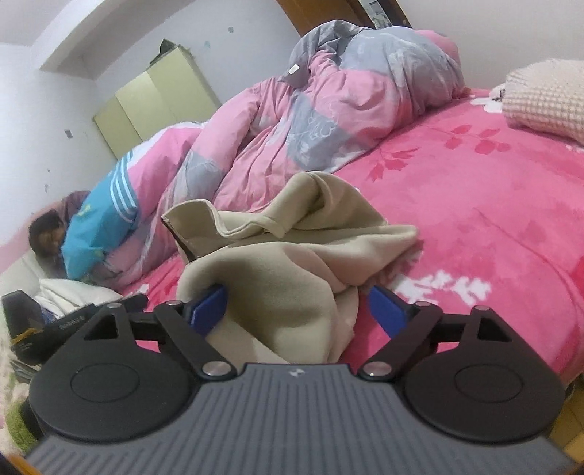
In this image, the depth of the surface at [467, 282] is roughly 18.3 centimetres.
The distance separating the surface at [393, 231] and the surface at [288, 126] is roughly 55.5 centimetres.
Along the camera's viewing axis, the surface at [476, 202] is 25.6 centimetres out.
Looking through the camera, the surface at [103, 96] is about 222.4 centimetres away.
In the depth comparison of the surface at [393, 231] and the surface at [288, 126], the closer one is the surface at [393, 231].
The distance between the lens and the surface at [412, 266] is 23.5 centimetres.
